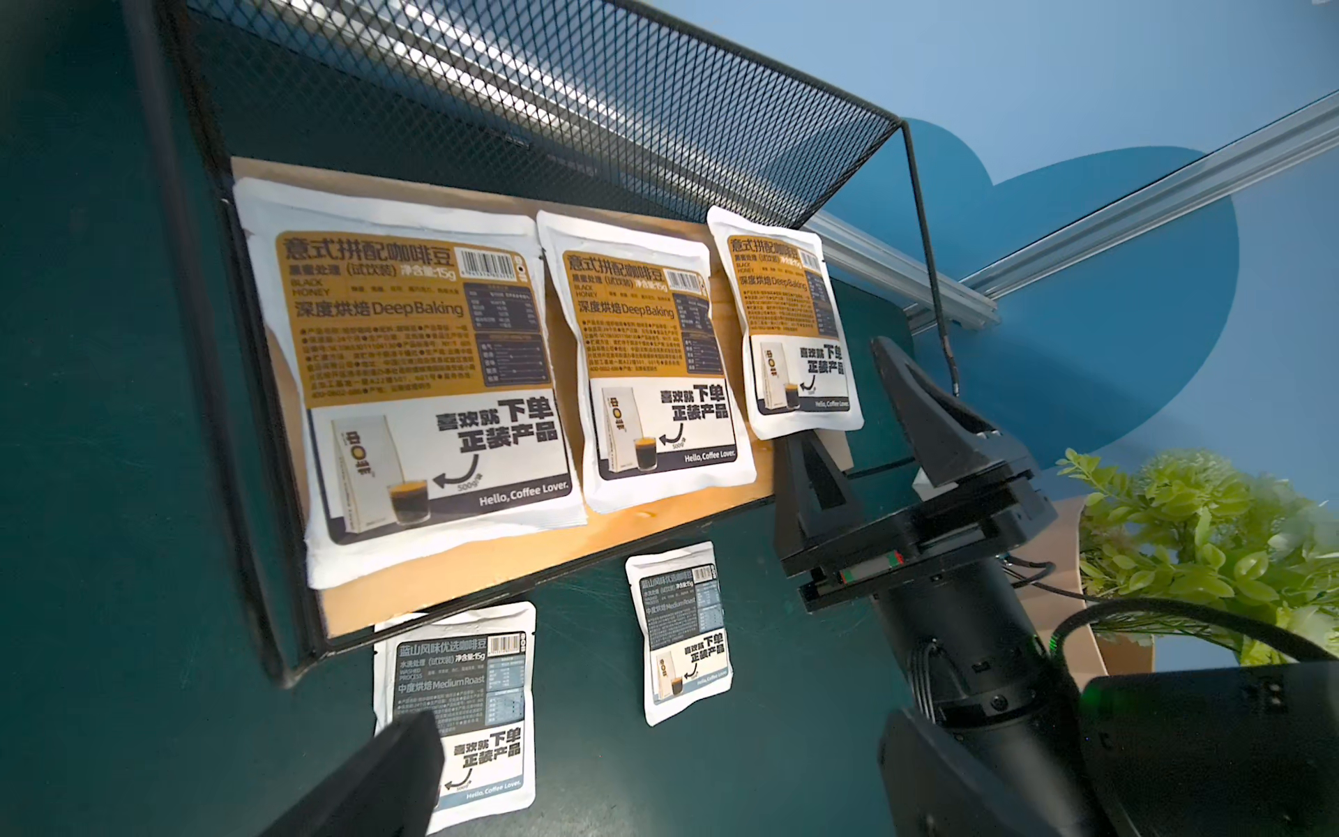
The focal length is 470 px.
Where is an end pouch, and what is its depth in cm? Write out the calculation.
Position in the image: (785, 320)
Opposite edges: (765, 226), (809, 430)
Apparent span = sqrt((809 - 765)**2 + (430 - 226)**2) = 209 px
Actual span ~ 12.1 cm
Depth = focal length * actual span / apparent span = 470 * 12.1 / 209 = 27.2 cm
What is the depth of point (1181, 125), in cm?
44.9
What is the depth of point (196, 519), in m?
0.248
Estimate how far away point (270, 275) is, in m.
0.146
